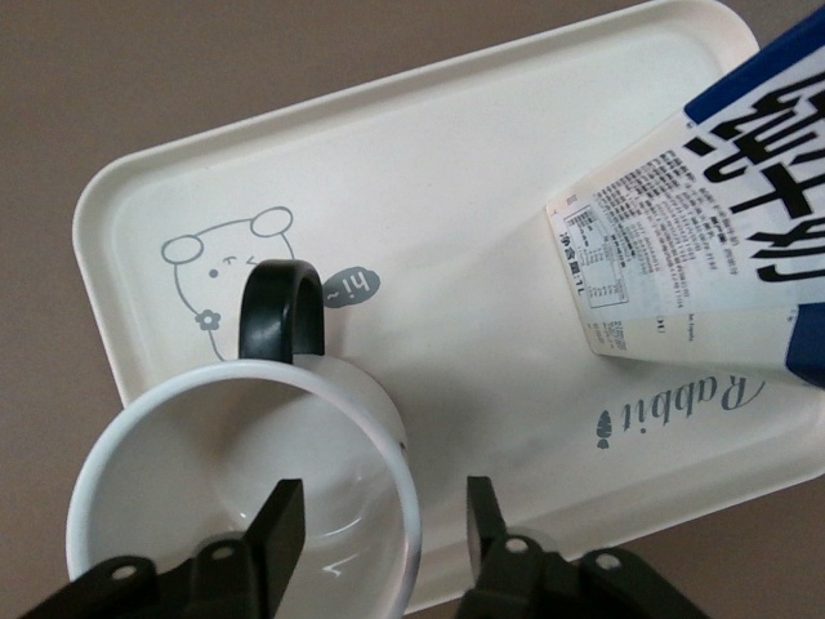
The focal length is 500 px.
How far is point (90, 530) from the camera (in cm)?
13.5
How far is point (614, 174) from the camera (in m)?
0.158
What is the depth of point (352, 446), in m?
0.219
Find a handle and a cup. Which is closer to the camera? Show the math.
Handle: at (281, 306), depth ~ 14.9 cm
Cup: at (184, 467), depth ~ 18.1 cm
Compare the depths: 14.9 < 18.1
Answer: handle
